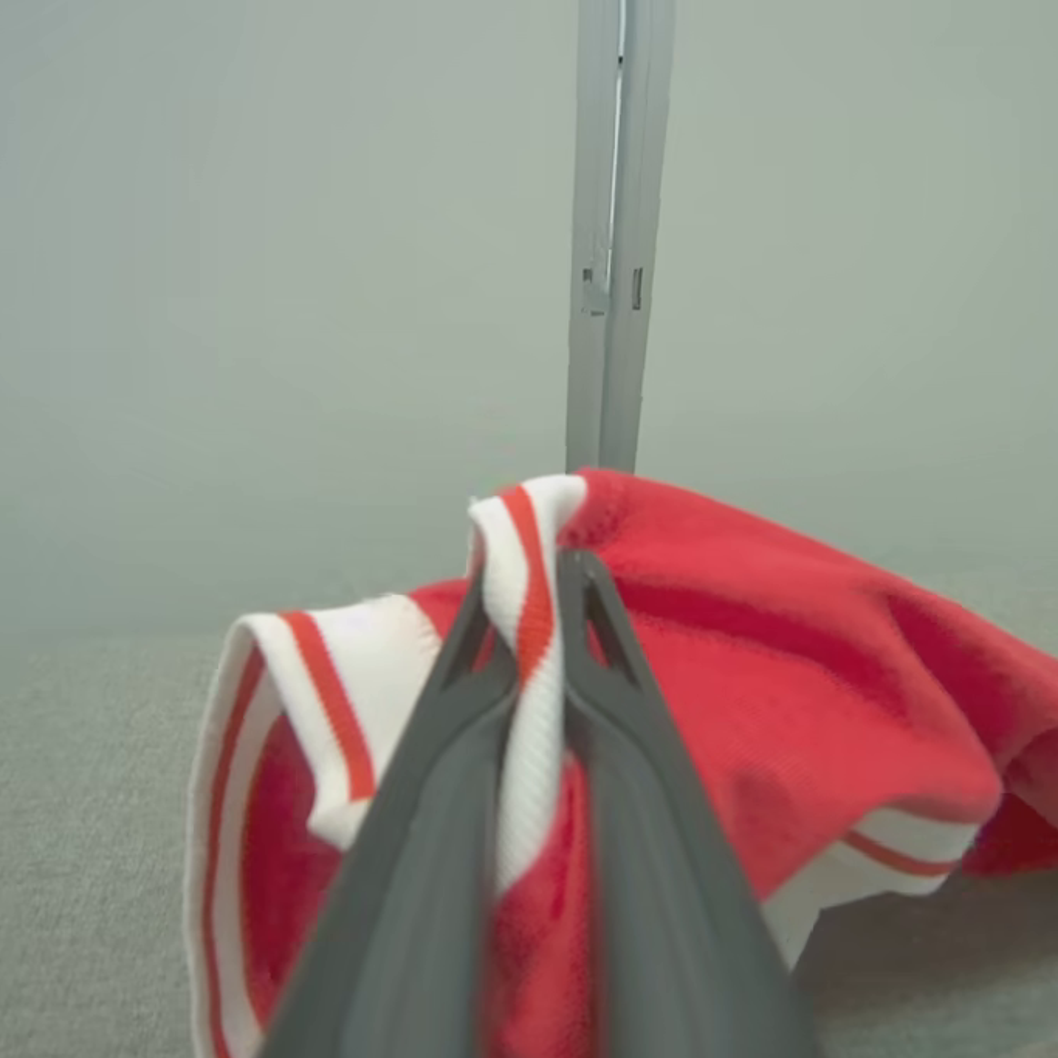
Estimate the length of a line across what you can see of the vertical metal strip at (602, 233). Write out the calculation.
True span: about 6.9 cm
Edges: (572, 233), (656, 235)
Apparent span = sqrt((656 - 572)^2 + (235 - 233)^2) = 84 px
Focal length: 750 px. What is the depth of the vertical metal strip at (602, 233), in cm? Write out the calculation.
Distance = focal length * true span / apparent span = 750 * 6.9 / 84 = 61.6 cm
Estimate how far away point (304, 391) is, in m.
0.625
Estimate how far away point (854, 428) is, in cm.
72.9
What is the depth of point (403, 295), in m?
0.607
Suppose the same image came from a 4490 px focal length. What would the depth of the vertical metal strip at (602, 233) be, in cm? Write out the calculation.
Distance = focal length * true span / apparent span = 4490 * 6.9 / 84 = 368.8 cm
